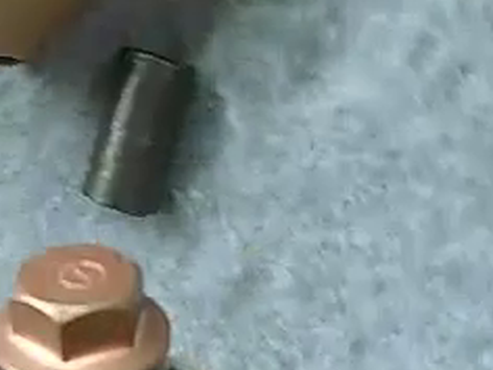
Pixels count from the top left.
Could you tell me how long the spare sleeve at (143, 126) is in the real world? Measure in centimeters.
3.5 centimeters
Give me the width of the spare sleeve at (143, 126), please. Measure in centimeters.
1.8 centimeters
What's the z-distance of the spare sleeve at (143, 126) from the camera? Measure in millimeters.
202 millimeters
